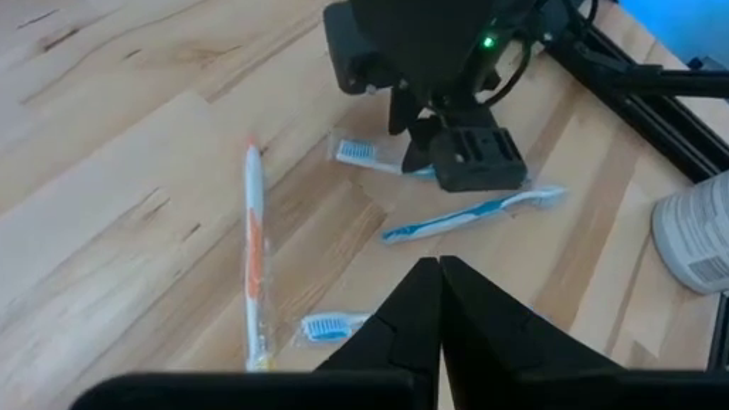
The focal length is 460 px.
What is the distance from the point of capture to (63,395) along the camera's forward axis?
0.842 feet

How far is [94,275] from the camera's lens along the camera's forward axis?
28.1 cm

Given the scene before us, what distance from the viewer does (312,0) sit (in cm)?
41.7

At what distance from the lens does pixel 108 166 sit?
12.09 inches

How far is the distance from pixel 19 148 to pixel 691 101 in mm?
681

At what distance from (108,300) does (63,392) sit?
5.0 cm

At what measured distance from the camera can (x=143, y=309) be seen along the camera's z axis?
0.927 feet

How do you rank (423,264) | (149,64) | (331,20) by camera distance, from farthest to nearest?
(149,64), (331,20), (423,264)

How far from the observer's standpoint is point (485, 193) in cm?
39.5

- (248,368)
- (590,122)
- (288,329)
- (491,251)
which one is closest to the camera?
(248,368)

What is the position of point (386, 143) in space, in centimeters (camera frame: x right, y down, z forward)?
(1.9, -5.1, 38.3)

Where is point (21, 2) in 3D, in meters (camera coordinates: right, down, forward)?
(-0.237, -0.141, 0.331)

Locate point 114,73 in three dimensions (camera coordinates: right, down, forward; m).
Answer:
(-0.175, -0.093, 0.332)

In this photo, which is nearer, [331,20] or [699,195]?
[331,20]

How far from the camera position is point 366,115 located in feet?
1.27

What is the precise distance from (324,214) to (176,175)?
103 millimetres

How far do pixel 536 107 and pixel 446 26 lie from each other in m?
0.32

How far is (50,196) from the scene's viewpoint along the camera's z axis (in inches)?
11.43

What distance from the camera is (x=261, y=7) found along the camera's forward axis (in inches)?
15.57

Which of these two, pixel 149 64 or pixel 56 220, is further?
pixel 149 64

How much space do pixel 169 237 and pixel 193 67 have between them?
13.5 cm

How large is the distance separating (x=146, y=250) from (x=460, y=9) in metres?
0.23

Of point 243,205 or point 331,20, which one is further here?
point 243,205
